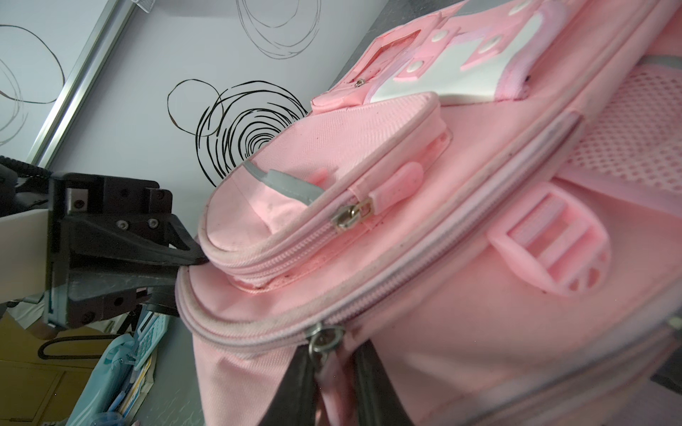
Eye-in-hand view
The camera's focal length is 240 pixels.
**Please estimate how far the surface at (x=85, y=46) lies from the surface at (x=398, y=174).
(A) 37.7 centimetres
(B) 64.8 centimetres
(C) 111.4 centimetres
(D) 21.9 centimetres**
(B)

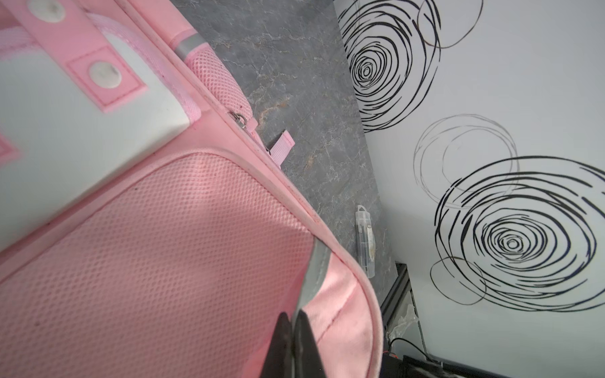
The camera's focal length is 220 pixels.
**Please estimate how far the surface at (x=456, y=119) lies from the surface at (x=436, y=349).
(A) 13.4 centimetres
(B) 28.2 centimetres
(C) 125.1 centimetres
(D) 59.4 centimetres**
(D)

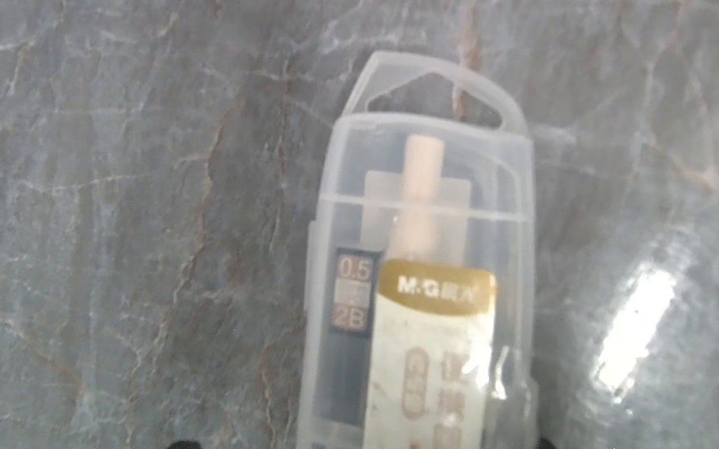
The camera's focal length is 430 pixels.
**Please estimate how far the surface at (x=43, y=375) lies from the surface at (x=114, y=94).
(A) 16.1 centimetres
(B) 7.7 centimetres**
(B)

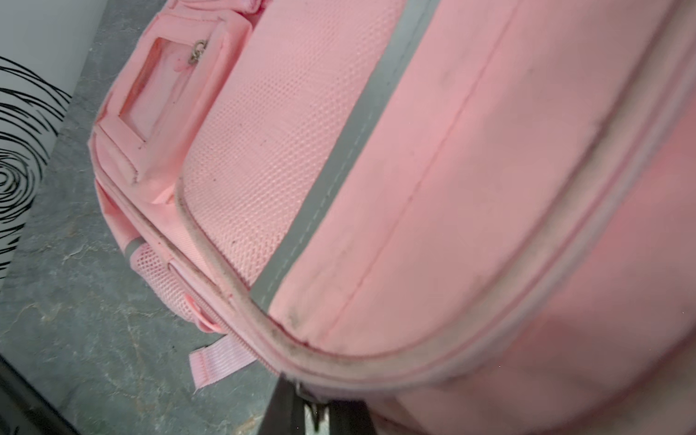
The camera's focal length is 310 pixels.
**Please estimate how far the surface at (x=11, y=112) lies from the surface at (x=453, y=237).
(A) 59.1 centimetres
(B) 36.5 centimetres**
(A)

